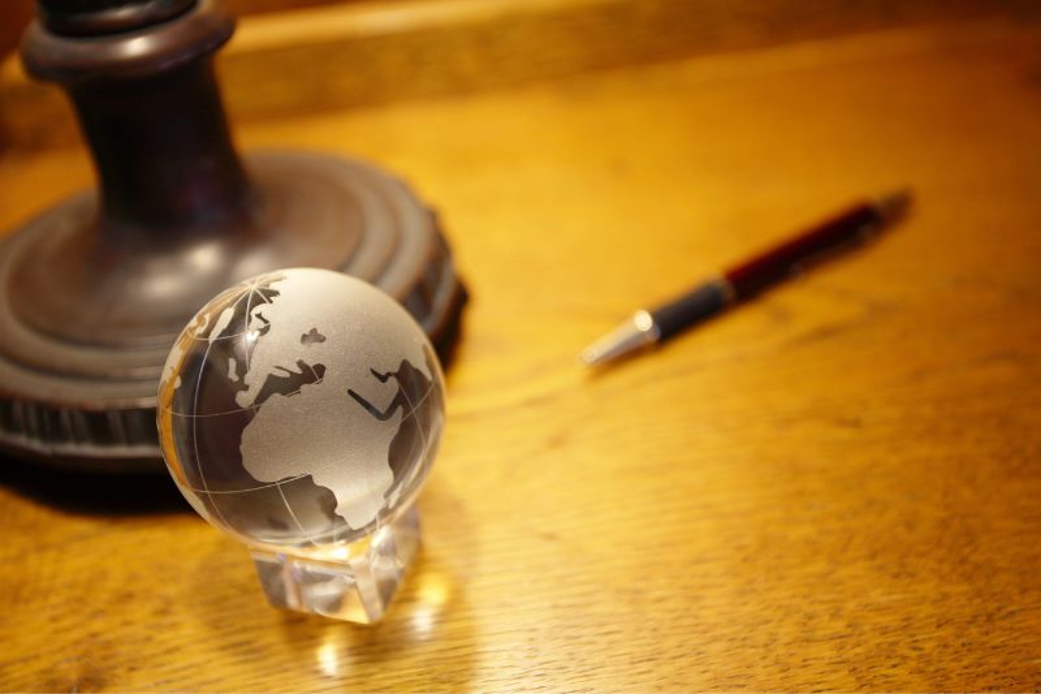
Which is closer to where the photo was taken from, the globe stand located at (342, 573) or the ballpoint pen located at (748, 279)? -> Going with the globe stand.
Which is closer to where the photo was taken from, the pen barrel located at (802, 250) or the transparent globe located at (306, 432)? -> Going with the transparent globe.
Which is closer to where the photo was taken from, pixel (847, 369) or pixel (640, 111)? -> Going with pixel (847, 369).
Which is closer to where the photo was taken from, pixel (579, 318) or pixel (147, 517)? -> Going with pixel (147, 517).
distance from the globe stand located at (342, 573) to the transparent globe located at (306, 432) (inches)? -> Somewhere around 1.9 inches.
